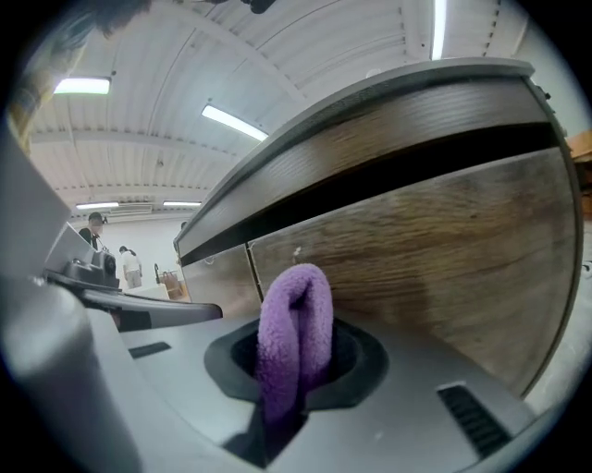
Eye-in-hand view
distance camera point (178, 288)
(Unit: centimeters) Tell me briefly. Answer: Its depth is about 288.6 centimetres.
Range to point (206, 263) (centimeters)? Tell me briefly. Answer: It's about 24.3 centimetres away.
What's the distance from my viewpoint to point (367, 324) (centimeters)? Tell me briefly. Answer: Somewhere near 10.0 centimetres.
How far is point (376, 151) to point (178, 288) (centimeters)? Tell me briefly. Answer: Close to 451.4 centimetres.
